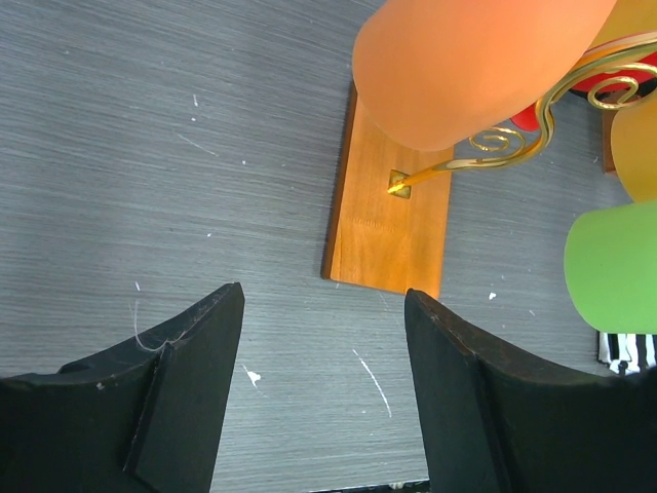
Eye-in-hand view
Can you measure pixel (45,65) to pixel (445,224)? Report lengths in cm.
37
Quick sanity check: pixel (494,380) more than 5 centimeters out from the camera? Write 1 for yes and 0 for no.
1
Let me know the depth of pixel (275,51). Report lengths in cm.
38
How much extra distance from the camera does pixel (445,224) have compared with pixel (552,58)? Report lengths in cm.
27
For this image, determine the depth of pixel (456,413). Report lengths in cm.
9
For the log: distance between pixel (396,285) and pixel (494,380)? Report lengths in cm.
32
